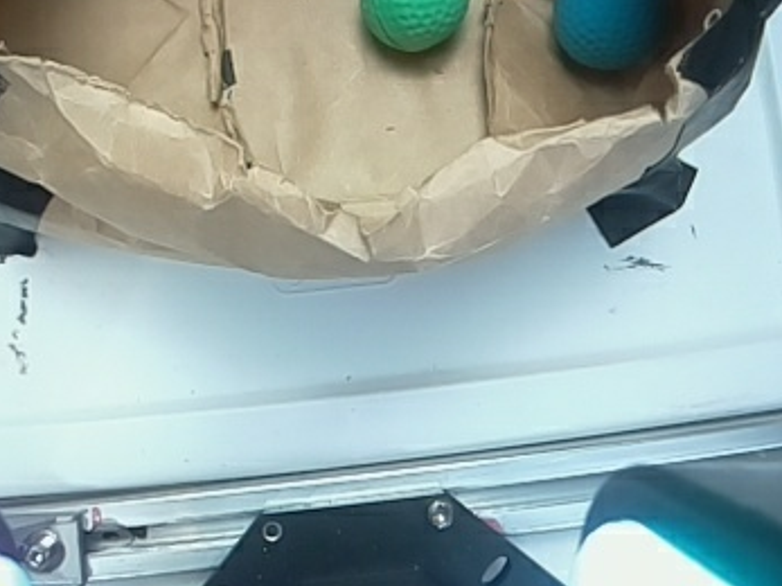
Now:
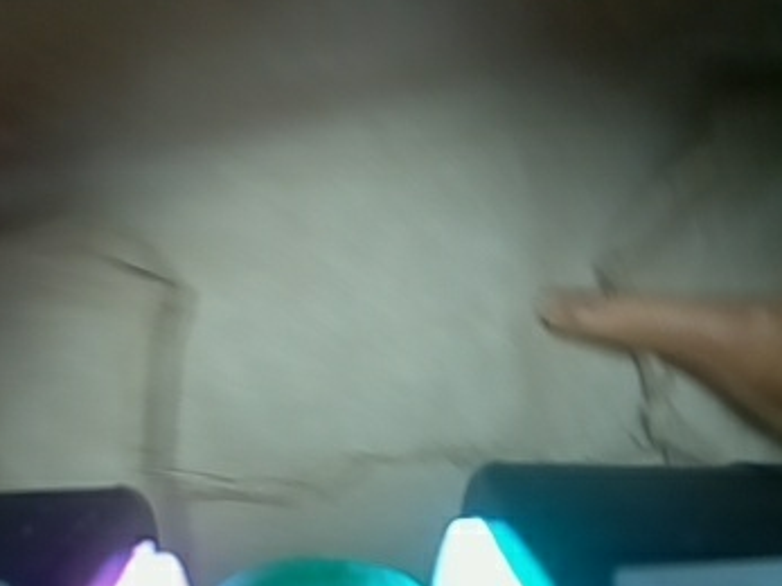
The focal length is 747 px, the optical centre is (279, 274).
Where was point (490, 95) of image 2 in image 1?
out of view
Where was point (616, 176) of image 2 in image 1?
out of view
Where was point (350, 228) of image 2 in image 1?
out of view
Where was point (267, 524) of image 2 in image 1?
[268, 6]
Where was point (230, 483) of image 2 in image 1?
out of view
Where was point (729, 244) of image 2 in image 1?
out of view
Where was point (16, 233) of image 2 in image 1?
out of view
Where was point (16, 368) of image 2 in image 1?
out of view
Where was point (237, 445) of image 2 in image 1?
out of view
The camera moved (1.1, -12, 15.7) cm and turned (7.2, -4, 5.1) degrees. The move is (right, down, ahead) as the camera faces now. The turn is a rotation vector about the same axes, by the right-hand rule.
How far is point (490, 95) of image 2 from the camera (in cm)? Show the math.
Match in image 1: out of view, so can't triangulate
Estimated depth ≈ 15.7 cm
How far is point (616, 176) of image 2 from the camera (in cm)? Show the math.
Match in image 1: out of view, so can't triangulate
Estimated depth ≈ 15.3 cm
